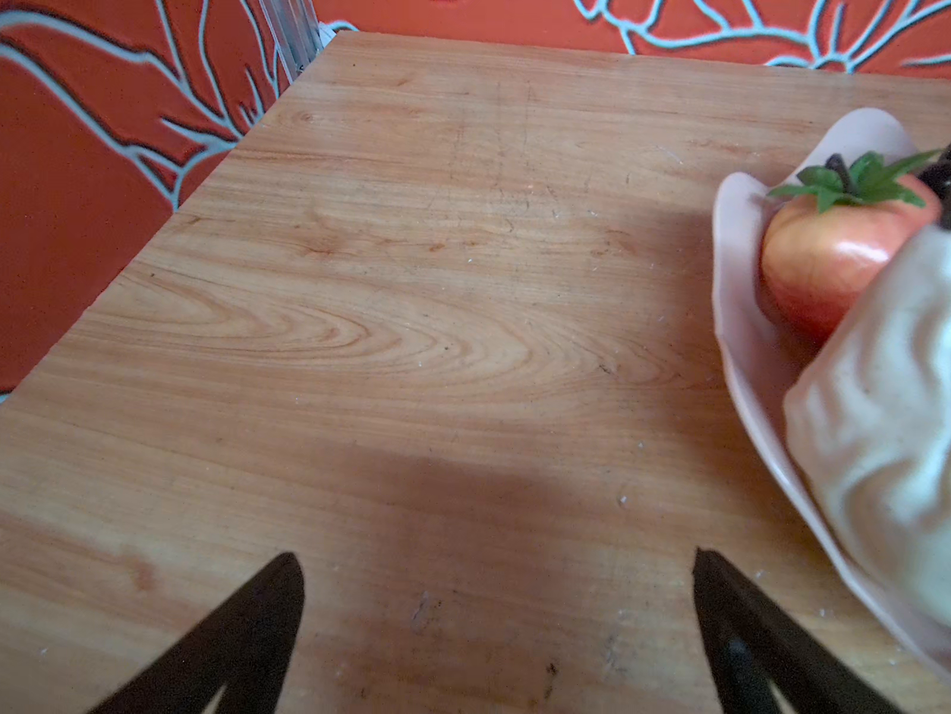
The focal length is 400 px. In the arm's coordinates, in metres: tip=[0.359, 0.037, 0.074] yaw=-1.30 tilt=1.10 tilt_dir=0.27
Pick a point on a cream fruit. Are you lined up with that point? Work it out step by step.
Cream fruit: pixel (934, 434)
Where the gripper would land, going straight down: (493, 601)
Error right in the image ≈ 0.088 m
Error up in the image ≈ 0.018 m
Image right, in the arm's axes = (cos(yaw), sin(yaw)) = (cos(-1.30), sin(-1.30)) = (0.267, -0.964)
Image up, in the arm's axes = (-sin(yaw), cos(yaw)) = (0.964, 0.267)
Move = error right × image right + error up × image up = 0.088 × (0.267, -0.964) + 0.018 × (0.964, 0.267) = (0.041, -0.080) m
Target = tip + move = (0.359, 0.037) + (0.041, -0.080) = (0.400, -0.043) m
Distance to move = √(0.041² + (-0.080)²) = 0.090 m
Lined up (within 0.02 m)? 0.090 ≥ 0.02, so no
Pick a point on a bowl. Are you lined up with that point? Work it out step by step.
Bowl: pixel (736, 347)
Where the gripper would land, going straight down: (493, 601)
Error right in the image ≈ 0.083 m
Error up in the image ≈ 0.063 m
Image right, in the arm's axes = (cos(yaw), sin(yaw)) = (cos(-1.30), sin(-1.30)) = (0.267, -0.964)
Image up, in the arm's axes = (-sin(yaw), cos(yaw)) = (0.964, 0.267)
Move = error right × image right + error up × image up = 0.083 × (0.267, -0.964) + 0.063 × (0.964, 0.267) = (0.083, -0.063) m
Target = tip + move = (0.359, 0.037) + (0.083, -0.063) = (0.442, -0.026) m
Distance to move = √(0.083² + (-0.063)²) = 0.104 m
Lined up (within 0.02 m)? 0.104 ≥ 0.02, so no
